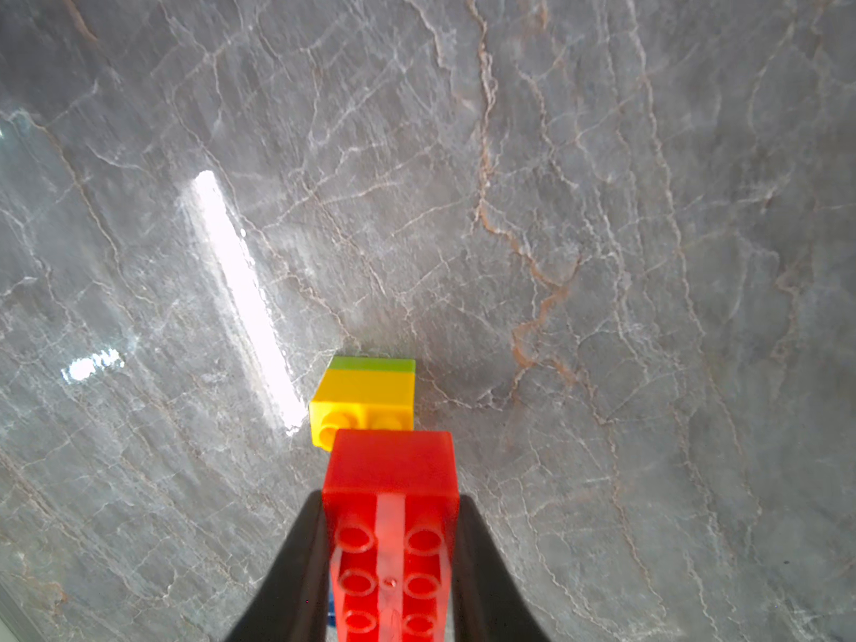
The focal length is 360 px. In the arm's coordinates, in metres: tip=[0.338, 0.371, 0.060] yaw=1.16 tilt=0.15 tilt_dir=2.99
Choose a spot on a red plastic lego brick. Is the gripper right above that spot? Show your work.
Red plastic lego brick: pixel (389, 555)
Spot straight below the gripper: (389, 516)
Gap right in the picture ≈ 0.000 m
Gap up in the picture ≈ -0.003 m
Picture right, in the arm's axes = (cos(yaw), sin(yaw)) = (cos(1.16), sin(1.16)) = (0.399, 0.917)
Picture up, in the arm's axes = (-sin(yaw), cos(yaw)) = (-0.917, 0.399)
Move = gap right × picture right + gap up × picture up = 0.000 × (0.399, 0.917) + (-0.003) × (-0.917, 0.399) = (0.003, -0.001) m
Goal = tip + move = (0.338, 0.371) + (0.003, -0.001) = (0.341, 0.370) m
Length of the move = √(0.003² + (-0.001)²) = 0.003 m
Lined up (within 0.02 m)? 0.003 < 0.02, so yes
